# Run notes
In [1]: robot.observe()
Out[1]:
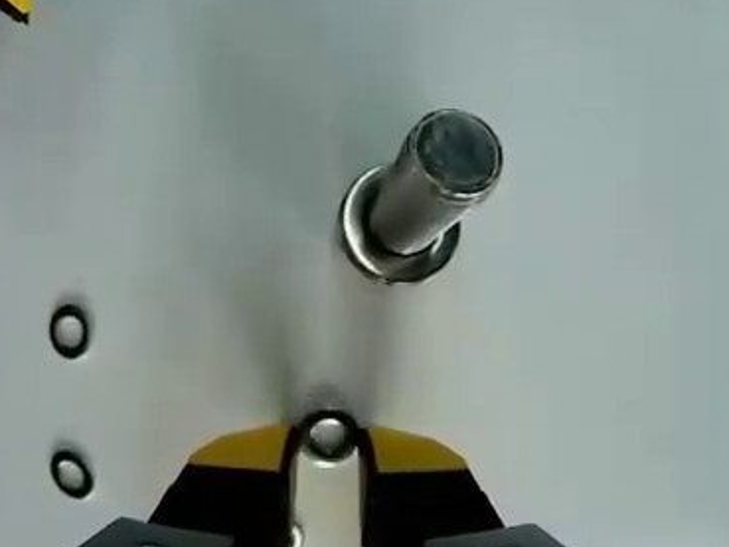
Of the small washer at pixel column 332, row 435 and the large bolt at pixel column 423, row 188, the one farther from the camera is the small washer.
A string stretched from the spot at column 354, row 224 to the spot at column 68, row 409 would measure 4.6 inches.
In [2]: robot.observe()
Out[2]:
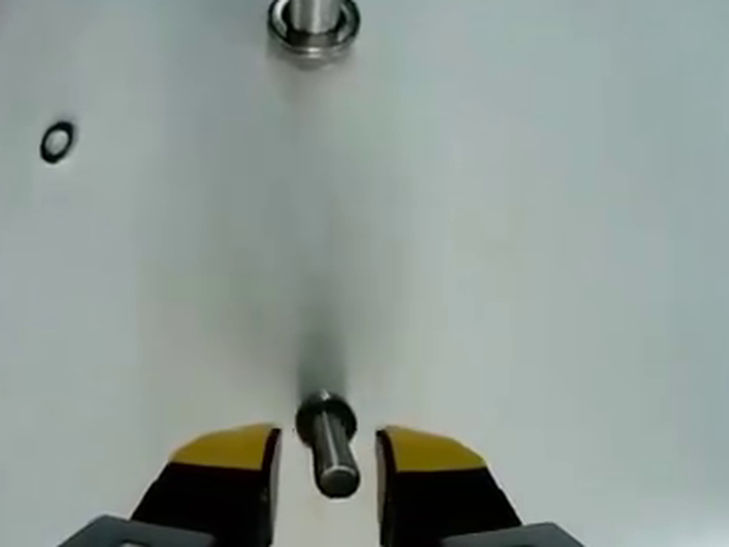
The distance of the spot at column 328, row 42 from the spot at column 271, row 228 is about 2.8 inches.
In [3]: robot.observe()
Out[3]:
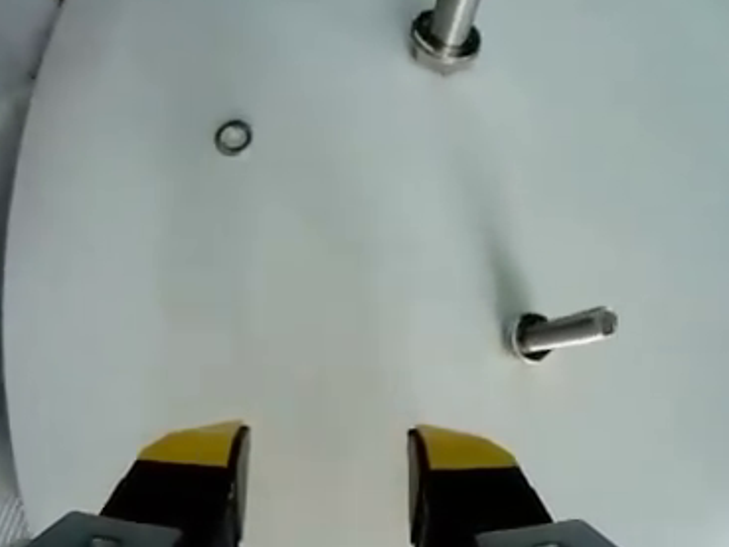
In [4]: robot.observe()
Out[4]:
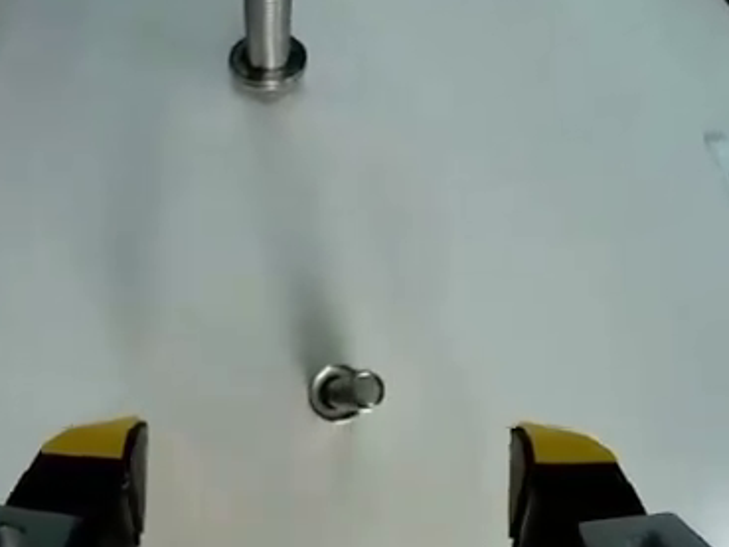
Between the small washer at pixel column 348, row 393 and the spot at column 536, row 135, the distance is 6.4 inches.
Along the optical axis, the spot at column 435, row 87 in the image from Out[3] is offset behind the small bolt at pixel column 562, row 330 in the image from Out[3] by 2.4 inches.
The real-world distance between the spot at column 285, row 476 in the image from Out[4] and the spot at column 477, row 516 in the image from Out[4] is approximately 3.0 inches.
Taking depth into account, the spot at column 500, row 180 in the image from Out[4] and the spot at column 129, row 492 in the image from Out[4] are 7.3 inches apart.
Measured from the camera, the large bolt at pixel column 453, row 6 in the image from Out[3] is 6.1 inches away.
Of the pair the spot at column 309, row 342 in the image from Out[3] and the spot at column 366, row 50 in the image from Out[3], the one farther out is the spot at column 366, row 50 in the image from Out[3].
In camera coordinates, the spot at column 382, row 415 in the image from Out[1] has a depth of 5.0 inches.
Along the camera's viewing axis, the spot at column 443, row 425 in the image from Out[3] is 6.1 inches out.
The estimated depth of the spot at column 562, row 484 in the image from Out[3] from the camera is 6.0 inches.
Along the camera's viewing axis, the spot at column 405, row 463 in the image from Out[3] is 5.9 inches out.
